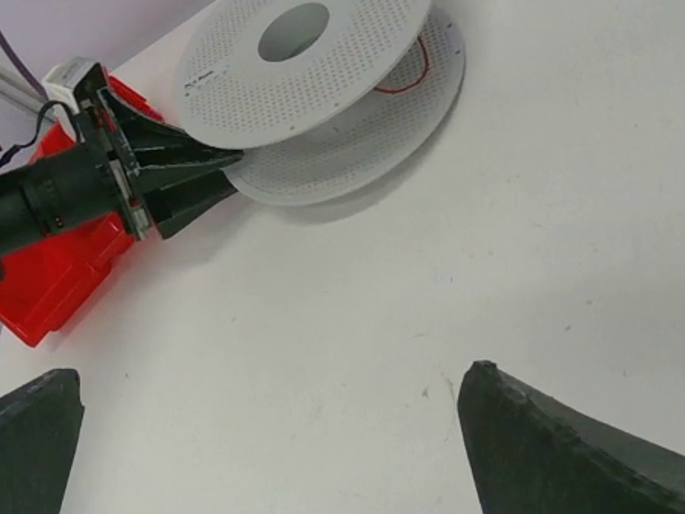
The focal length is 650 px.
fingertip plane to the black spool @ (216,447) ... Not in frame.
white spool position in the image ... (306,30)
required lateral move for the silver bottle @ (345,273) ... Not visible.
